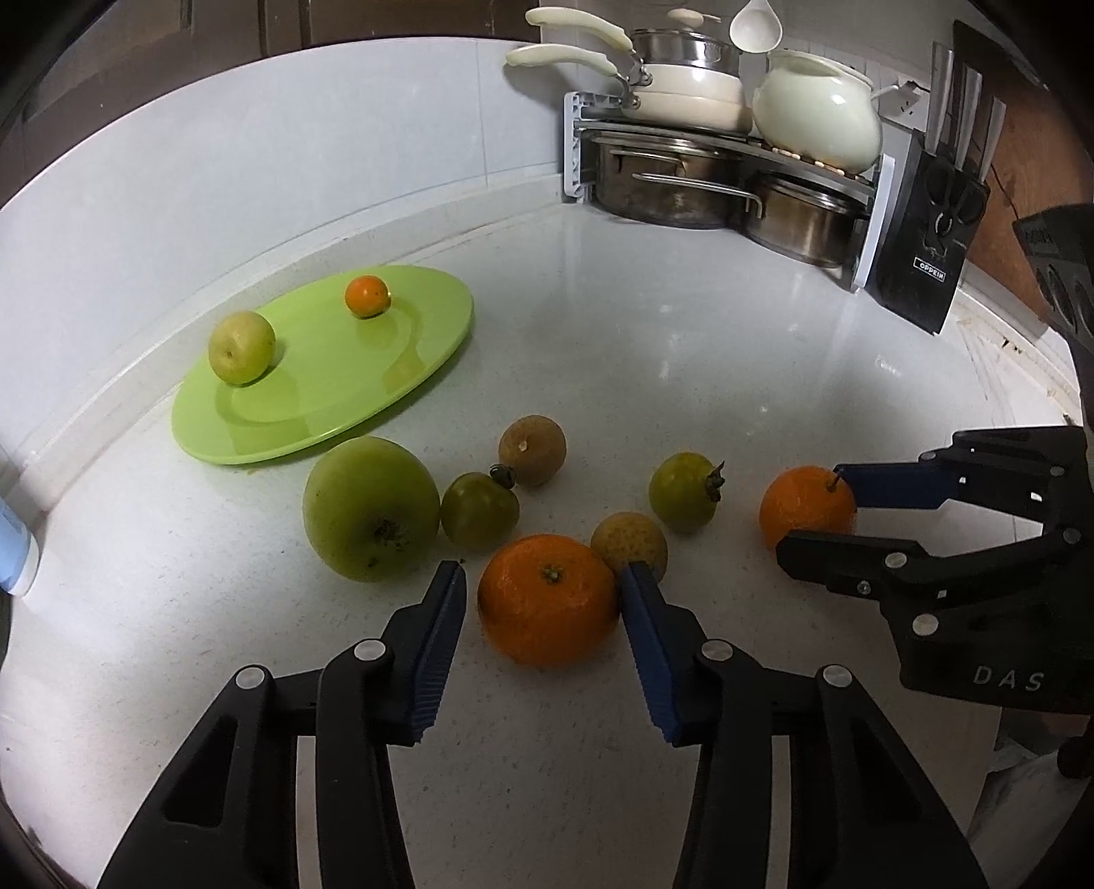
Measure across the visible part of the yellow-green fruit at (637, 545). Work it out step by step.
Real span ≈ 2.6 cm
Edges: (591, 539), (667, 550)
Span in the image = sqrt((667 - 591)^2 + (550 - 539)^2) = 77 px
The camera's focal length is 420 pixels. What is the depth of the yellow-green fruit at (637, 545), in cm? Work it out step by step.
Depth = focal length * real span / span in the image = 420 * 2.6 / 77 = 14.2 cm
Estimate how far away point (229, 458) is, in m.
0.168
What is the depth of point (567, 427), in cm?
20.2
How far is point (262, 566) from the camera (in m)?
0.151
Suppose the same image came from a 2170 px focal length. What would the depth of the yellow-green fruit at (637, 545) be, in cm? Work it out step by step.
Depth = focal length * real span / span in the image = 2170 * 2.6 / 77 = 73.3 cm
